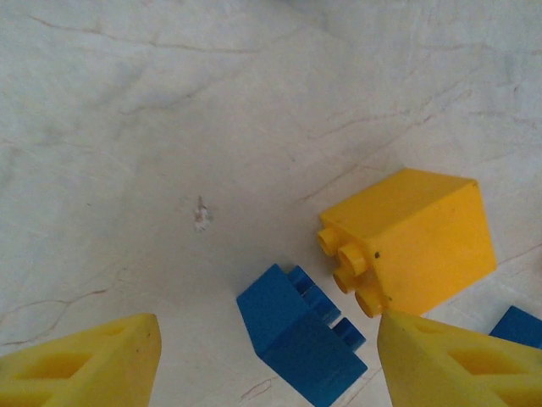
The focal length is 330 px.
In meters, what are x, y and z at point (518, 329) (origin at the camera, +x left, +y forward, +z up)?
(-0.112, 0.146, -0.055)

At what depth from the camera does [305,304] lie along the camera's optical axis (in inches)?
3.59

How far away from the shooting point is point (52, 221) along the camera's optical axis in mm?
96

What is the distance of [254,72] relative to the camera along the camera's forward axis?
0.10m

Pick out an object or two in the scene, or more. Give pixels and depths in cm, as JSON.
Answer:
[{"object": "blue lego", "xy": [301, 330], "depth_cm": 8.9}, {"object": "yellow lego", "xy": [416, 241], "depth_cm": 9.3}]

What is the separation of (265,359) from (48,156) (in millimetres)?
82

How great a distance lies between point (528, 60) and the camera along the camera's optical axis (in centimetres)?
12.7

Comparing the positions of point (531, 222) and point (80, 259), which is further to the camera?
point (531, 222)

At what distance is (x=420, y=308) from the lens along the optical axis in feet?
0.32

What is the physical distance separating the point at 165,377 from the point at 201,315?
0.086 feet

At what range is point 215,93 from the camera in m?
0.10

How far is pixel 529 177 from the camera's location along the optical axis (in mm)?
140

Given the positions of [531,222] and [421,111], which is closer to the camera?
[421,111]

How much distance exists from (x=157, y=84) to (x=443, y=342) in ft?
0.32

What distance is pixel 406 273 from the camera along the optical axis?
3.70 inches

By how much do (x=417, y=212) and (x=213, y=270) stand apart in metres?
0.07

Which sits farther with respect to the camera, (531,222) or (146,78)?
(531,222)

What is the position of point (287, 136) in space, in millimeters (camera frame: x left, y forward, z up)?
(-7, 109, 22)
